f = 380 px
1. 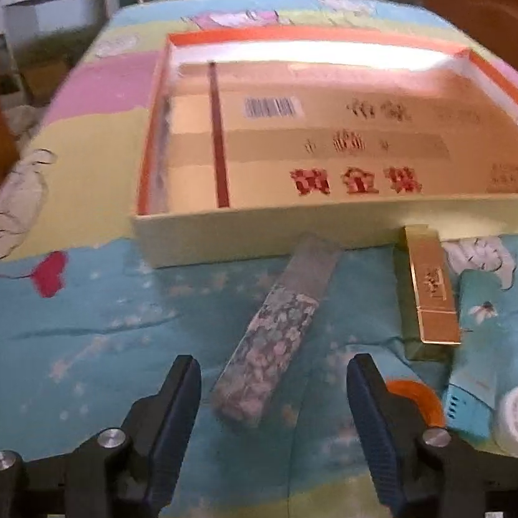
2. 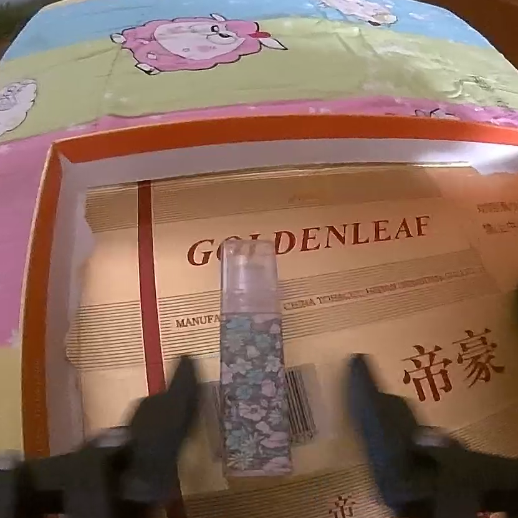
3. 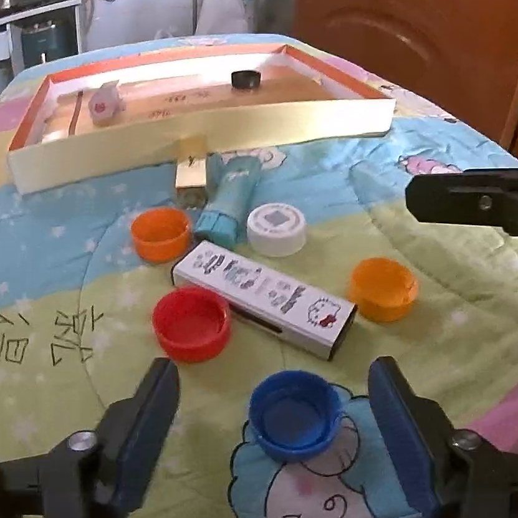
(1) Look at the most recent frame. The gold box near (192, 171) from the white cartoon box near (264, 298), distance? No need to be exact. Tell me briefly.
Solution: They're about 10 cm apart.
